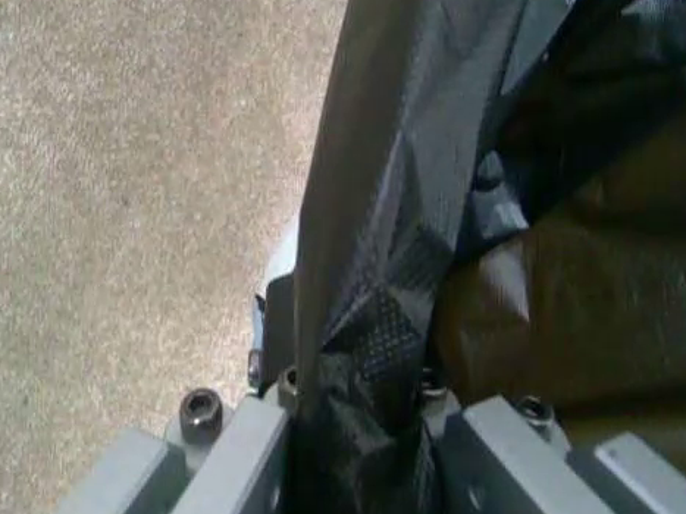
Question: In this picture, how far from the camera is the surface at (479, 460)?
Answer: around 8.3 centimeters

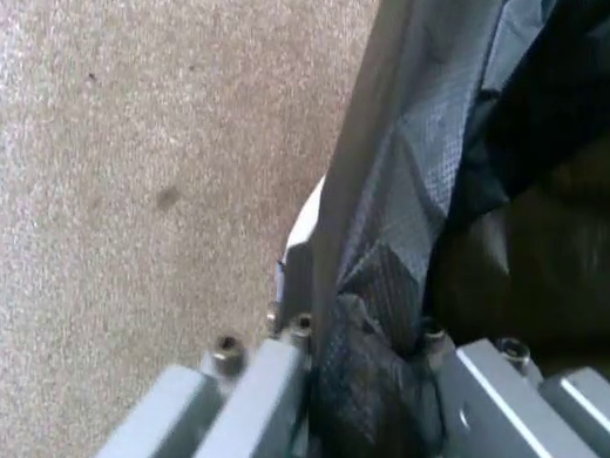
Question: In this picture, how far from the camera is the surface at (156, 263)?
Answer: around 29.8 centimeters

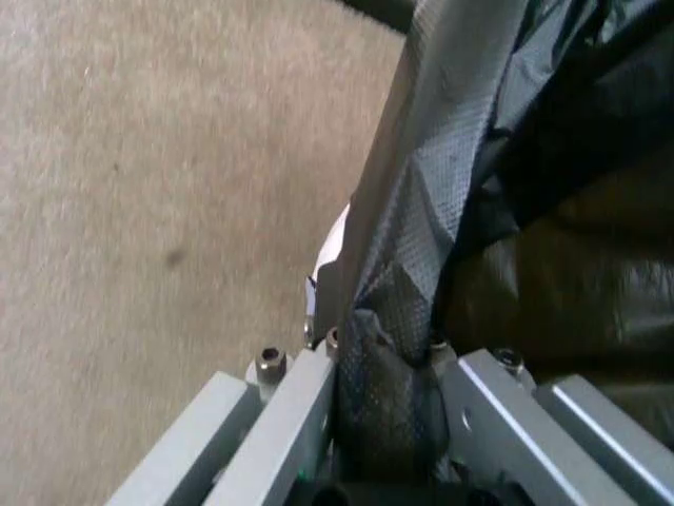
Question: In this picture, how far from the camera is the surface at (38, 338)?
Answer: around 30.6 centimeters

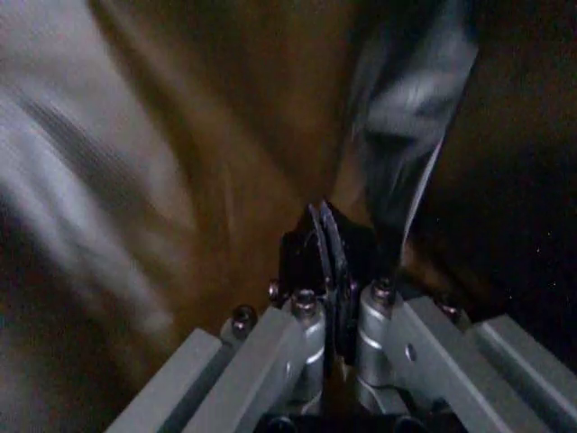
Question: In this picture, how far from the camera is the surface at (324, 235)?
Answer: around 11.6 centimeters

